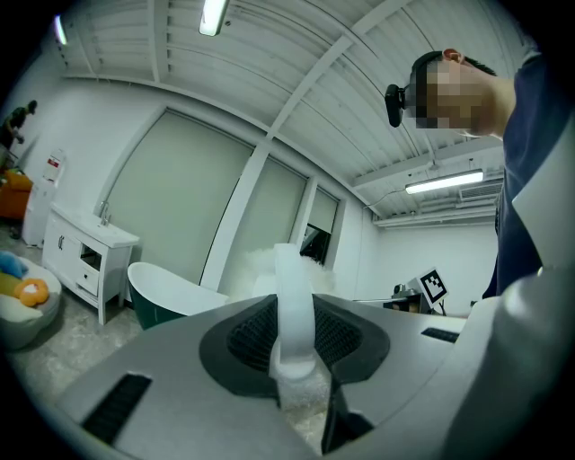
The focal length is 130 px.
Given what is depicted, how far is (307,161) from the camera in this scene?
2.022m

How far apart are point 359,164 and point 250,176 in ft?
5.589

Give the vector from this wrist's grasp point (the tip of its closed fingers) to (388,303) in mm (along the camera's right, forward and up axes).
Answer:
(165, 75, -69)

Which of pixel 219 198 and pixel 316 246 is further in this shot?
pixel 316 246

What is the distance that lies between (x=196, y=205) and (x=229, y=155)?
0.798m

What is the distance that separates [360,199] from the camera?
8.113 feet

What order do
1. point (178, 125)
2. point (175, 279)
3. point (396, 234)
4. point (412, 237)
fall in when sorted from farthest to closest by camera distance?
point (396, 234) → point (412, 237) → point (178, 125) → point (175, 279)

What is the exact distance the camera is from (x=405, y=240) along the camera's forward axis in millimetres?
2470

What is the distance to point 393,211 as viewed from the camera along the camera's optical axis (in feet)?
9.034

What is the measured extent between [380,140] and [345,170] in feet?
2.640

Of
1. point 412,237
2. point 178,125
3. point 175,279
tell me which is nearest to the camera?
point 175,279

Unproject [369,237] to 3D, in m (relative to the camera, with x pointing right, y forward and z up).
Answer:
(1.836, 2.759, -0.140)

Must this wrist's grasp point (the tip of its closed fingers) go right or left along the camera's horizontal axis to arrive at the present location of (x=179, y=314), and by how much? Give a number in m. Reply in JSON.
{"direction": "left", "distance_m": 0.710}

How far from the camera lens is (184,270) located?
130.8 cm

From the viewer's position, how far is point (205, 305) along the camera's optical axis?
1214 mm

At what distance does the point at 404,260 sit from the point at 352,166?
7.431 feet

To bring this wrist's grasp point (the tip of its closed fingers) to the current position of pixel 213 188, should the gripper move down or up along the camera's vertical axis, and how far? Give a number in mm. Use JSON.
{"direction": "up", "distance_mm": 586}

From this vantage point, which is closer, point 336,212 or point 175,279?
point 175,279

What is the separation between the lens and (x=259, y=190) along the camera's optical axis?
1816 mm

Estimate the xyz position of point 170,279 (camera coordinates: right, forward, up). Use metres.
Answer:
(-1.166, 1.067, -0.485)

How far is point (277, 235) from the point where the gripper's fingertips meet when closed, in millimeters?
1796

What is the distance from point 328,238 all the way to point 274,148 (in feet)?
5.760

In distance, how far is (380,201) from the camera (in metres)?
2.481

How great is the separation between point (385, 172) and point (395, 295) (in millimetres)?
2198

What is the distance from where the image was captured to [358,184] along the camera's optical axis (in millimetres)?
2152

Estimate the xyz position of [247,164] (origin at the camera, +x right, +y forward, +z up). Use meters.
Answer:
(-0.509, 1.607, 0.855)

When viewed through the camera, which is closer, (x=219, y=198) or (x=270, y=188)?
(x=219, y=198)
